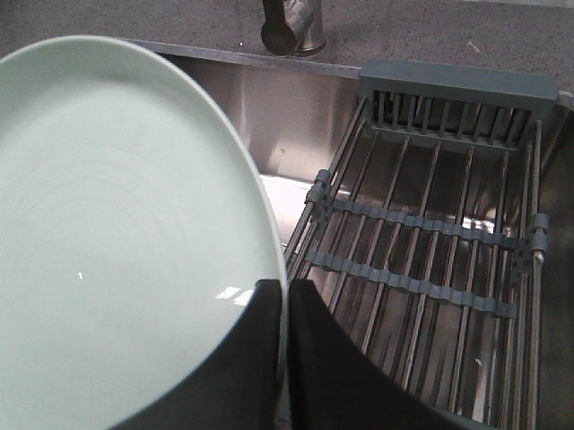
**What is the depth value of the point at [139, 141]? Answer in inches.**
6.5 in.

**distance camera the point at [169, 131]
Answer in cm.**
16.2 cm.

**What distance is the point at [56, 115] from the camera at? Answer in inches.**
7.1 in.

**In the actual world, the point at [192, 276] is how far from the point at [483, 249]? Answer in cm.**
32.9 cm.

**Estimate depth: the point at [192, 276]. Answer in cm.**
15.1 cm.

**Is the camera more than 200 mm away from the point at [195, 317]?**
No.

